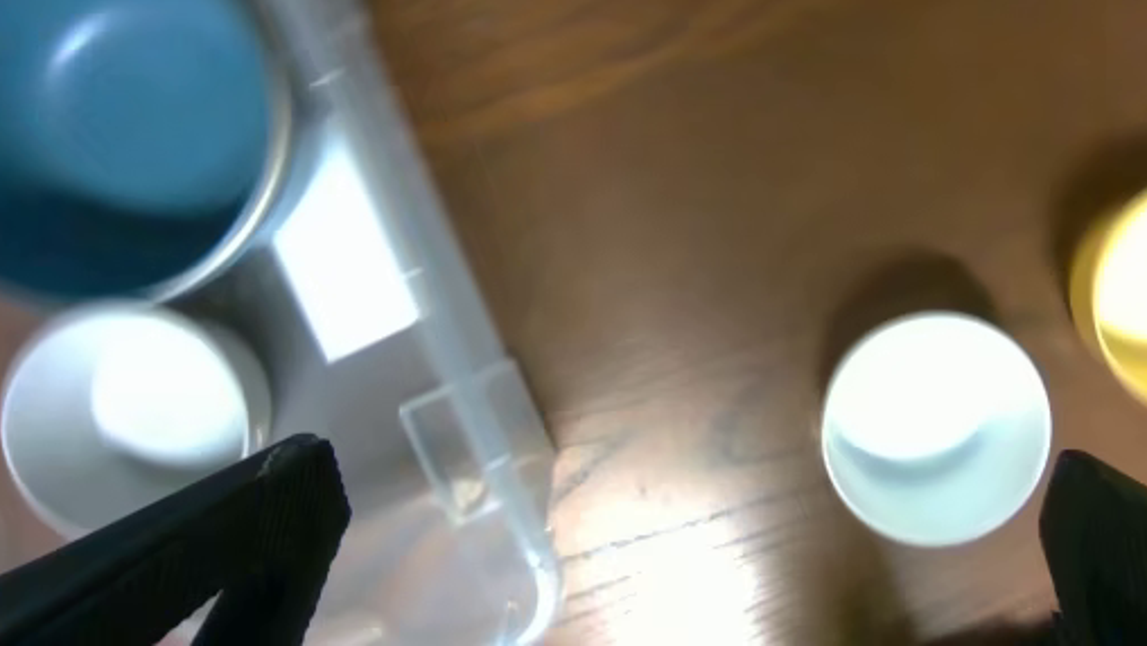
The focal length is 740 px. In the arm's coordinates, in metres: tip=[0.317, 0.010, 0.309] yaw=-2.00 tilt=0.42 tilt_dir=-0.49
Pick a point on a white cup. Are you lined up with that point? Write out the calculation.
White cup: pixel (938, 405)
Spot straight below the gripper: (671, 291)
Gap right in the image: about 0.153 m
Gap up in the image: about -0.065 m
Image right, in the arm's axes = (cos(yaw), sin(yaw)) = (cos(-2.00), sin(-2.00)) = (-0.416, -0.909)
Image up, in the arm's axes = (-sin(yaw), cos(yaw)) = (0.909, -0.416)
Move = gap right * image right + gap up * image up = 0.153 * (-0.416, -0.909) + (-0.065) * (0.909, -0.416) = (-0.123, -0.112) m
Target = tip + move = (0.317, 0.010) + (-0.123, -0.112) = (0.194, -0.102) m
Distance to move = sqrt((-0.123)^2 + (-0.112)^2) = 0.166 m
Lined up (within 0.02 m)? 0.166 >= 0.02, so no
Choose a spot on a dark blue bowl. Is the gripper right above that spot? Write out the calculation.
Dark blue bowl: pixel (118, 107)
Spot straight below the gripper: (671, 291)
Gap right in the image: about -0.284 m
Gap up in the image: about 0.098 m
Image right, in the arm's axes = (cos(yaw), sin(yaw)) = (cos(-2.00), sin(-2.00)) = (-0.416, -0.909)
Image up, in the arm's axes = (-sin(yaw), cos(yaw)) = (0.909, -0.416)
Move = gap right * image right + gap up * image up = -0.284 * (-0.416, -0.909) + 0.098 * (0.909, -0.416) = (0.207, 0.217) m
Target = tip + move = (0.317, 0.010) + (0.207, 0.217) = (0.524, 0.227) m
Distance to move = sqrt(0.207^2 + 0.217^2) = 0.300 m
Lined up (within 0.02 m)? 0.300 >= 0.02, so no
